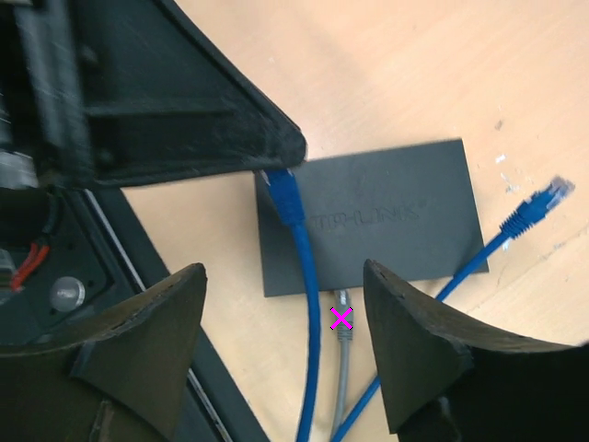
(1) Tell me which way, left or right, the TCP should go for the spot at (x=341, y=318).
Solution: right
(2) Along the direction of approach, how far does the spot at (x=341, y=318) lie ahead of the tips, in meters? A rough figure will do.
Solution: 0.03
